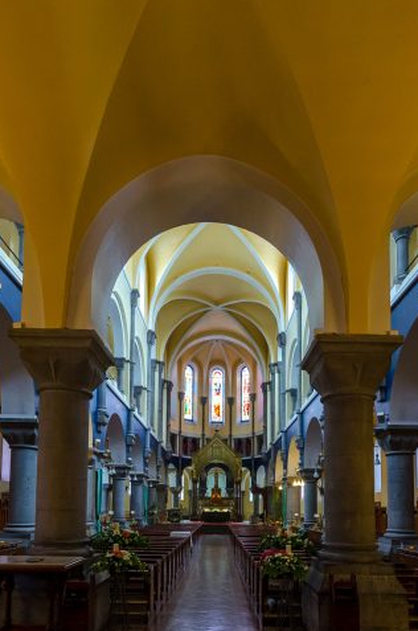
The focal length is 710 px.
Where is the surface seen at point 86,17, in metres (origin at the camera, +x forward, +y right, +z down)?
(7.90, -1.34, -3.27)

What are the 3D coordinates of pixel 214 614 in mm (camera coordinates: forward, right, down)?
(10927, 94, 4711)

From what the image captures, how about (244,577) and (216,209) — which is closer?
(216,209)

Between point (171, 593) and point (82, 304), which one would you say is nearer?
point (82, 304)

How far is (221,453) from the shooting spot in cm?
4361

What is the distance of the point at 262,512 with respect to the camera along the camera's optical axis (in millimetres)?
43874

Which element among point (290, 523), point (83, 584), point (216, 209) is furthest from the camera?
point (290, 523)

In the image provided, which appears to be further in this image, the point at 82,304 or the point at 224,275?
the point at 224,275

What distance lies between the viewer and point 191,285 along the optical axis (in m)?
34.4

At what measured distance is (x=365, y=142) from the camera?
29.1 ft

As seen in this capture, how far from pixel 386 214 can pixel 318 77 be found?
2.04m

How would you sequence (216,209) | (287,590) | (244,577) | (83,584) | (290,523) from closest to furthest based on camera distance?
(83,584) → (287,590) → (216,209) → (244,577) → (290,523)

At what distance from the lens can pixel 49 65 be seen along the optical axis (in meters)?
8.24

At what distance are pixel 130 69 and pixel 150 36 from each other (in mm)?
468

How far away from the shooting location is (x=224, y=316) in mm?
40811

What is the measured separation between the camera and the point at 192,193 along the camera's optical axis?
11.2 meters

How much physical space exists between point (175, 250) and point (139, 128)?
1820cm

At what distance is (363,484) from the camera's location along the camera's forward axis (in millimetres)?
8884

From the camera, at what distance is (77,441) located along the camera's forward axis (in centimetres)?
930

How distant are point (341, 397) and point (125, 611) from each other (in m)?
3.92

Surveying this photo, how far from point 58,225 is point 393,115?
451 centimetres

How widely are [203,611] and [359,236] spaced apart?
6429 mm

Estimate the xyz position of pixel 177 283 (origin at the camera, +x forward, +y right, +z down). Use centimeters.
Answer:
(3020, -133, -135)
